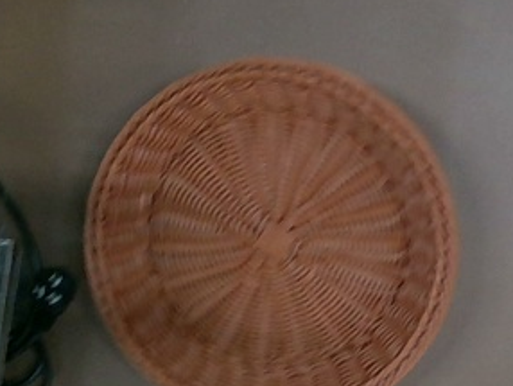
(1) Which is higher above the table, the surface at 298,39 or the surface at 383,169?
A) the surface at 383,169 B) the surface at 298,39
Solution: A)
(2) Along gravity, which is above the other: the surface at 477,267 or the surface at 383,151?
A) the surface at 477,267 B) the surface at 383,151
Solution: B)
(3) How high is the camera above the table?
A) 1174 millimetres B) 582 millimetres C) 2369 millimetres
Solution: B)
